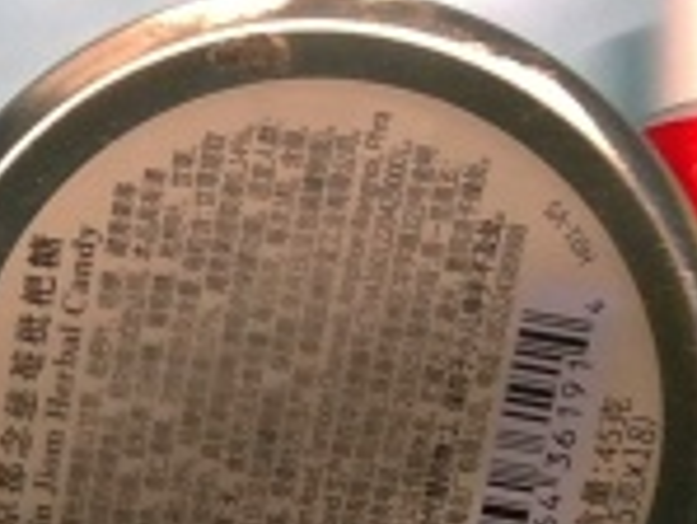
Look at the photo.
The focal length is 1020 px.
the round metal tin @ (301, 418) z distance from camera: 0.07 m
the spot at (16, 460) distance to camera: 0.07 m
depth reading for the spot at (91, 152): 0.07 m
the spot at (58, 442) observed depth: 0.07 m
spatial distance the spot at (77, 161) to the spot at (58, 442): 0.02 m
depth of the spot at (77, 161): 0.07 m
